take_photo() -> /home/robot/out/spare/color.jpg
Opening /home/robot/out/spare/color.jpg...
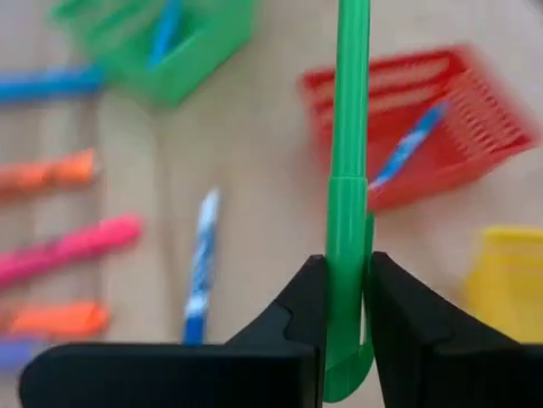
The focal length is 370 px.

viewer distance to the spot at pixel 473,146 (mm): 296
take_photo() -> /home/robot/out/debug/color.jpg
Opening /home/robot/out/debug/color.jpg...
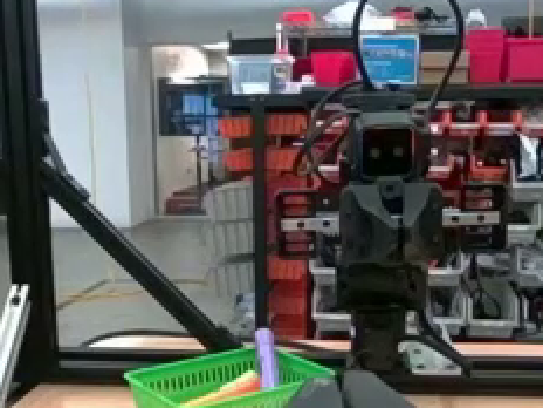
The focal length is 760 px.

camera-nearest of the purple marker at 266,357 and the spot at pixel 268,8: purple marker at 266,357
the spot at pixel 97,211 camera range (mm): 768
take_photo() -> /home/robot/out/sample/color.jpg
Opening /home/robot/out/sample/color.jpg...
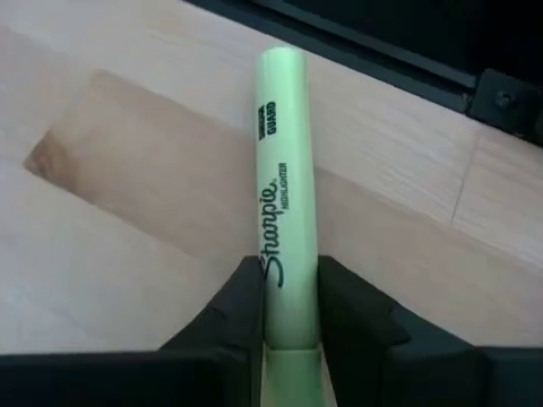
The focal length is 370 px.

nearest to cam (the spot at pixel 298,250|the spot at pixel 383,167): spot at pixel 298,250
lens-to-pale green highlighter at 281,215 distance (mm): 98
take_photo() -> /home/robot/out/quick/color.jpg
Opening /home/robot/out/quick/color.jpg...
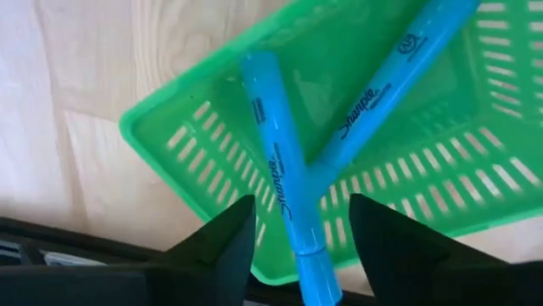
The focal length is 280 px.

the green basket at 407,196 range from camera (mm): 142
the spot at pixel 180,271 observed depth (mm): 44
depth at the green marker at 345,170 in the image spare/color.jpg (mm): 99
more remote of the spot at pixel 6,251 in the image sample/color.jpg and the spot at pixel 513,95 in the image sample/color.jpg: spot at pixel 513,95 in the image sample/color.jpg
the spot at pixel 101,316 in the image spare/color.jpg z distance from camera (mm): 231
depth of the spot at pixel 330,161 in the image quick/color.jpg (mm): 142
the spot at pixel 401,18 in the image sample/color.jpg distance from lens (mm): 143
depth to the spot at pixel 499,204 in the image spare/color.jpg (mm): 280
